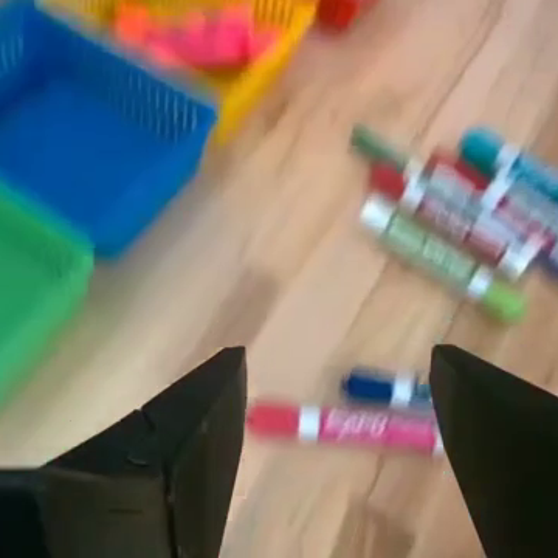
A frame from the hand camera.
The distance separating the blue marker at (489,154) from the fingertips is three hundred three millimetres.
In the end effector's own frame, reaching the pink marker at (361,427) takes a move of twenty-four millimetres to the right, one hundred eight millimetres down and one hundred twenty-nine millimetres forward.
